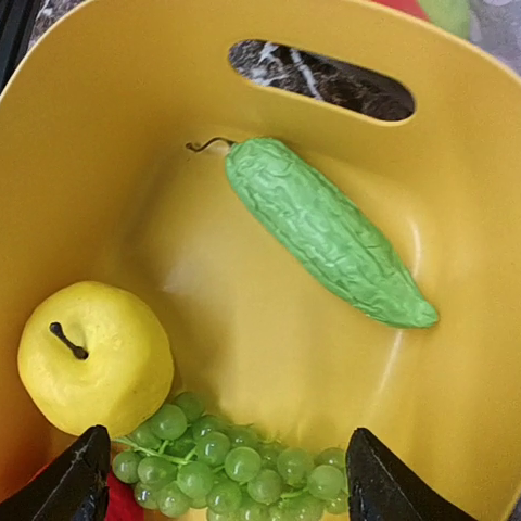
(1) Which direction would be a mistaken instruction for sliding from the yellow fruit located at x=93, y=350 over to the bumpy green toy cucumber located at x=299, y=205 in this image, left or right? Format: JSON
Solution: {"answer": "left"}
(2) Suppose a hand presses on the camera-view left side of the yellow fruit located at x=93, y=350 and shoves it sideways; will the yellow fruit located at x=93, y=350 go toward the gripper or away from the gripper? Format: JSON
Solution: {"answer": "toward the gripper"}
